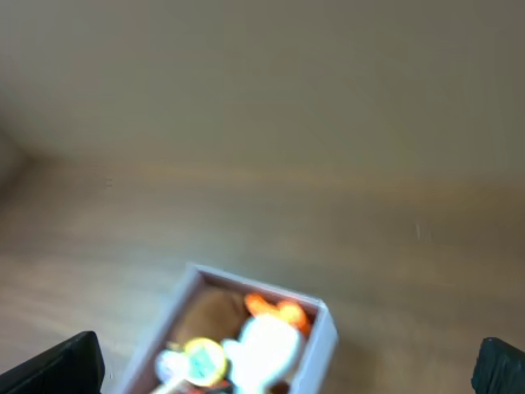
The physical width of the brown plush @ (213, 317) comes out to 8.3 cm.
The distance from the camera to the brown plush @ (213, 317) is 46.4 cm.
